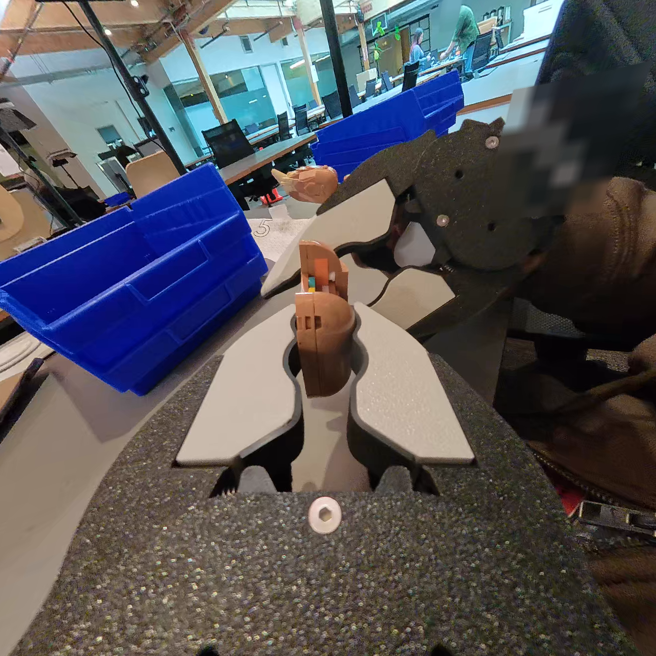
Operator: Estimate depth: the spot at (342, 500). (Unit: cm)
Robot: 5.2
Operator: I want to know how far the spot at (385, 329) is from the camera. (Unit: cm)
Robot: 10.7
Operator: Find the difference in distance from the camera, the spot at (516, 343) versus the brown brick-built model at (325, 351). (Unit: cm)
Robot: 26.9
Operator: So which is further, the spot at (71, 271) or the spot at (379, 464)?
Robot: spot at (71, 271)
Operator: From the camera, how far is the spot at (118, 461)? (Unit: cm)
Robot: 6.3
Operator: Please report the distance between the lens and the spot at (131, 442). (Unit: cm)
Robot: 6.7
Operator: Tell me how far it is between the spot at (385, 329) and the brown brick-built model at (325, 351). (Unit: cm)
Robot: 2.5
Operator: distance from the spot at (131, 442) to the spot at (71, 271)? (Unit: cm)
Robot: 49.0
